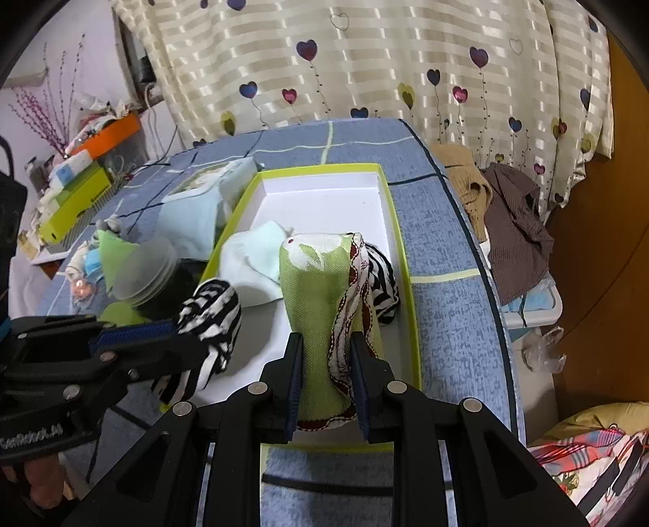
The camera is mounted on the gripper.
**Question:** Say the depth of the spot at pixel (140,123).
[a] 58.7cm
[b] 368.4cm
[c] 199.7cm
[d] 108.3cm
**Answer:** a

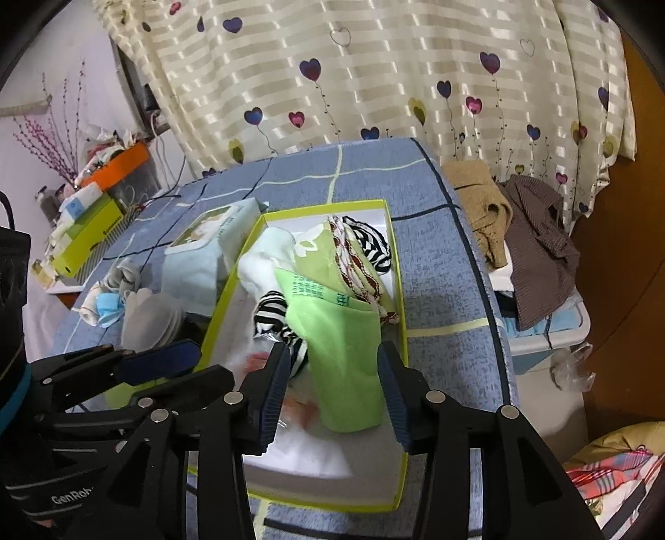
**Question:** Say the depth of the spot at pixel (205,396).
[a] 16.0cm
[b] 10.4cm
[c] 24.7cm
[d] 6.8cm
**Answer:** b

